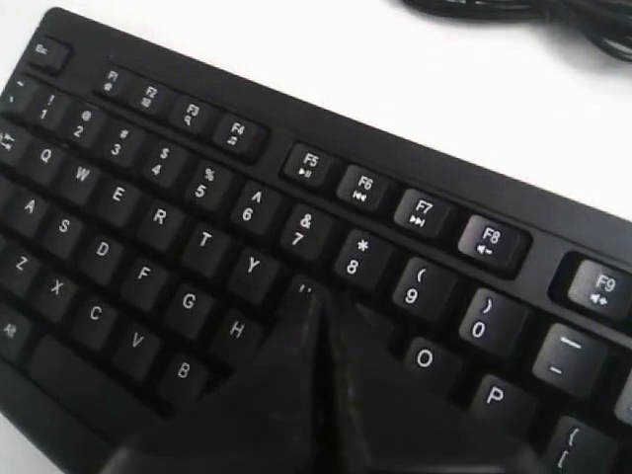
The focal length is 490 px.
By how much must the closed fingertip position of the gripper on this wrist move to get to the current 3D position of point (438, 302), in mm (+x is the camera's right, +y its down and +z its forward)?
(32, -11, 12)

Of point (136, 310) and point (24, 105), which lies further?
point (24, 105)

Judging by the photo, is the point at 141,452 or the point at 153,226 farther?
the point at 153,226

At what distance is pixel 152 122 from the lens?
0.579 ft

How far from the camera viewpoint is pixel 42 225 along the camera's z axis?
17.8cm

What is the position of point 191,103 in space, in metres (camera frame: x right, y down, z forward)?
(-0.043, -0.040, 0.169)

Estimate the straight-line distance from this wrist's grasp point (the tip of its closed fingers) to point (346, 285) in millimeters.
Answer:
27

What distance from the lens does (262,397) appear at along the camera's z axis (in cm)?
6.9

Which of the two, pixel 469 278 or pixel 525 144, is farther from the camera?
pixel 525 144

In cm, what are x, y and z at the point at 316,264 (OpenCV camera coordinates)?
(0.0, 1.4, 14.5)

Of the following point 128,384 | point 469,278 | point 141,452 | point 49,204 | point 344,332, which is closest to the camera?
point 141,452

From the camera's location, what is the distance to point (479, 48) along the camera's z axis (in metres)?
0.170

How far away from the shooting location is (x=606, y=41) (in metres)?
0.153

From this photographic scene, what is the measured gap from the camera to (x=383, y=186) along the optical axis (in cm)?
14.4

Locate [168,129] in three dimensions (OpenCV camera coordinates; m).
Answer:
(-0.052, -0.031, 0.174)

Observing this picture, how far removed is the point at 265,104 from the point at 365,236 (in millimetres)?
59

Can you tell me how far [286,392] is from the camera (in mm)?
71

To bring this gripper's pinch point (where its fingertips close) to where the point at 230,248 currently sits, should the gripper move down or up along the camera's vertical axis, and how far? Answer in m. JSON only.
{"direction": "up", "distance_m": 0.024}

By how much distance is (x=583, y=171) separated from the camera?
0.497 ft

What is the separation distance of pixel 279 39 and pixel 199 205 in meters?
0.078

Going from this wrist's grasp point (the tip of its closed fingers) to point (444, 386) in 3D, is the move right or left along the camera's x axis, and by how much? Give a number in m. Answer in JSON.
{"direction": "right", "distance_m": 0.032}

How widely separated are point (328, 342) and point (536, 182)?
0.096 m

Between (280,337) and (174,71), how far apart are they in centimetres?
12.3

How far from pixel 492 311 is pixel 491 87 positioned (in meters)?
0.079

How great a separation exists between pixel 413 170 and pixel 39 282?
134 millimetres

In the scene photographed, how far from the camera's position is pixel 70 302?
0.549ft

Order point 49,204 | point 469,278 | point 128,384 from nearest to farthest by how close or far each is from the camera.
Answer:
1. point 469,278
2. point 128,384
3. point 49,204
